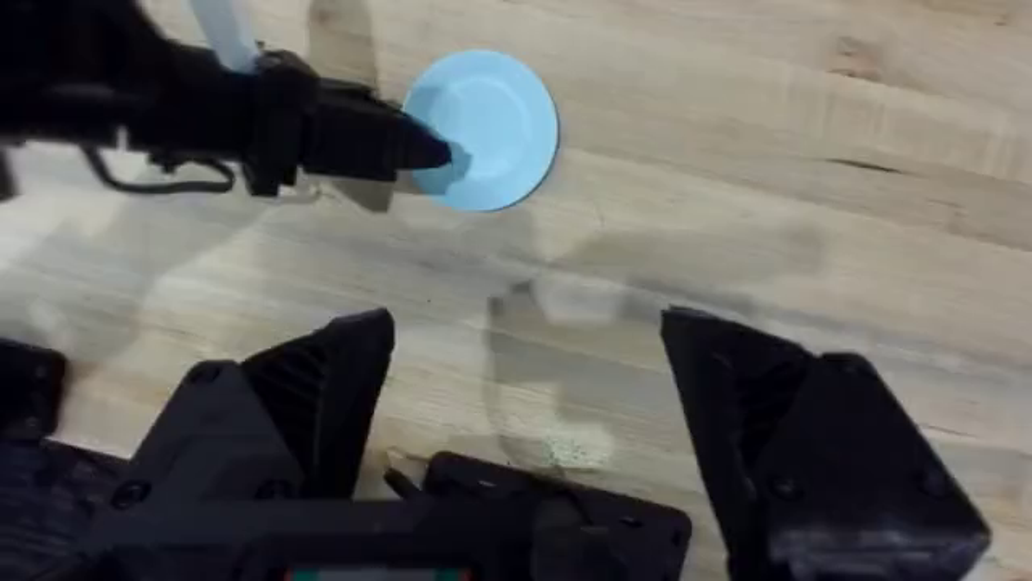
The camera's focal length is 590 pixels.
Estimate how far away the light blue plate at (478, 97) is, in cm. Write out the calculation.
True size ~ 11.4 cm
Edges: (471, 50), (494, 209)
Size in the image = sqrt((494 - 471)**2 + (209 - 50)**2) = 161 px
Distance = focal length * true size / size in the image = 590 * 11.4 / 161 = 41.8 cm
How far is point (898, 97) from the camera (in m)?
0.41
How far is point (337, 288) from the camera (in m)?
0.45
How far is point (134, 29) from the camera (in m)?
0.26
